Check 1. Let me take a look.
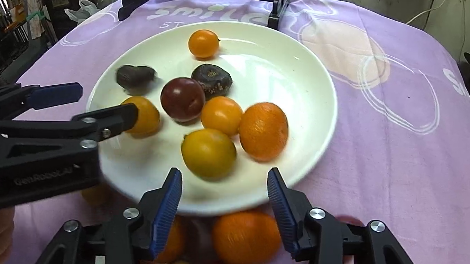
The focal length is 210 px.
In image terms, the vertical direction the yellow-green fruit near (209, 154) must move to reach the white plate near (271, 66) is up.
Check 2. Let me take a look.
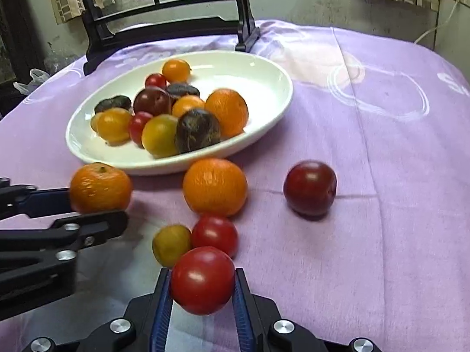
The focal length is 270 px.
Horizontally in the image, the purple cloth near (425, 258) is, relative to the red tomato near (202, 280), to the right.
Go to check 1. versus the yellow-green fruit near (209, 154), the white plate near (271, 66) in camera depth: farther
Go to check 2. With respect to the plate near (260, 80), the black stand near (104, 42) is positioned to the left in the frame.
